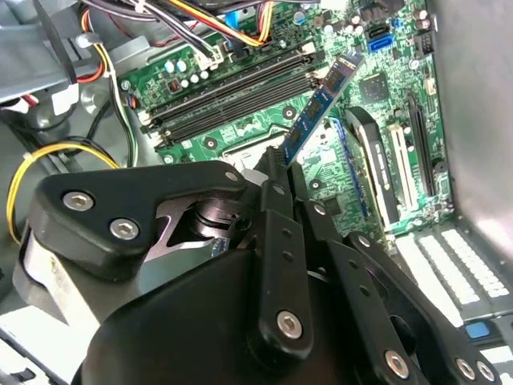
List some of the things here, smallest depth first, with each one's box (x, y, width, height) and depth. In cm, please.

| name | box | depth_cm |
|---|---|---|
| yellow cable | [260, 2, 13, 41] | 21.6 |
| yellow cable | [168, 0, 94, 47] | 21.8 |
| green motherboard | [122, 0, 332, 244] | 26.5 |

